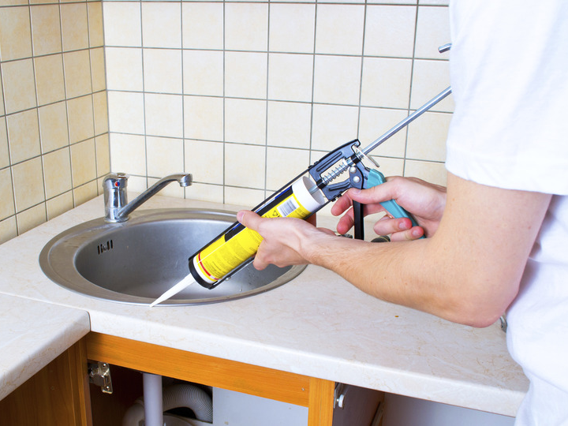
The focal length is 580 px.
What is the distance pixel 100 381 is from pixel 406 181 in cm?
68

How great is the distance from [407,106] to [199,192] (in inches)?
24.0

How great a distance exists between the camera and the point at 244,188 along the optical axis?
157 centimetres

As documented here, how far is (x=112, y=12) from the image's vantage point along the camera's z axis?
154cm

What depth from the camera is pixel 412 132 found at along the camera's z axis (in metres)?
1.41

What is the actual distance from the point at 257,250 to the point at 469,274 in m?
0.47

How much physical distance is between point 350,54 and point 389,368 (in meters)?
0.80

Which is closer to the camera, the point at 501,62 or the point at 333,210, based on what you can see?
the point at 501,62

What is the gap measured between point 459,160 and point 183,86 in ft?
3.67

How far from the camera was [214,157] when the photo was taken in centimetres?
157

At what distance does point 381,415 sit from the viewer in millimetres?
1647

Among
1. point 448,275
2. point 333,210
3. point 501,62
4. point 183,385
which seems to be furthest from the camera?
point 183,385

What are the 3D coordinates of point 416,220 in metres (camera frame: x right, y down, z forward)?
(0.23, 0.01, 1.03)

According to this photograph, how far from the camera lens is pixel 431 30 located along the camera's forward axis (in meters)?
1.33

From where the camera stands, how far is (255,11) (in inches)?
56.2

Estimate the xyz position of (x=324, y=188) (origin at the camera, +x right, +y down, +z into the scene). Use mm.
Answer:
(67, -40, 965)

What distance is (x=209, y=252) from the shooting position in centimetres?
102

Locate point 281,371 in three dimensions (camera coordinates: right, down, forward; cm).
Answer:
(0, 26, 96)

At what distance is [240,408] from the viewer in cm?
124

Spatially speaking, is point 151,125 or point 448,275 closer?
point 448,275

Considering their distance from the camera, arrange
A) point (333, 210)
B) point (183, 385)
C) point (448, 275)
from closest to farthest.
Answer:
point (448, 275)
point (333, 210)
point (183, 385)

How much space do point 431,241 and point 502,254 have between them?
9 centimetres

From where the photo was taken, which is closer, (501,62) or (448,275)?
(501,62)
